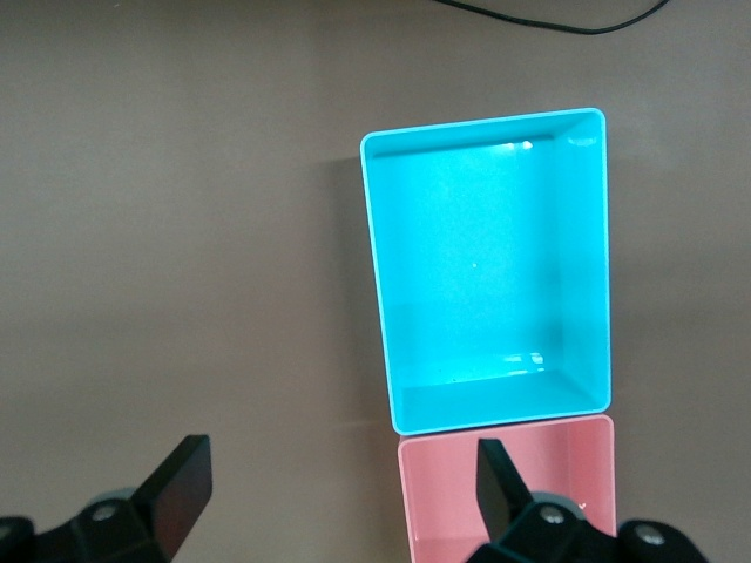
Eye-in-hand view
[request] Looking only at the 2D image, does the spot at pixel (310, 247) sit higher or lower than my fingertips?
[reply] higher
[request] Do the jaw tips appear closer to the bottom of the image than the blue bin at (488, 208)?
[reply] yes
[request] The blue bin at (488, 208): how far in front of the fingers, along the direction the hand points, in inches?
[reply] about 15.7 inches
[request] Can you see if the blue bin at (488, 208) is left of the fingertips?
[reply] no
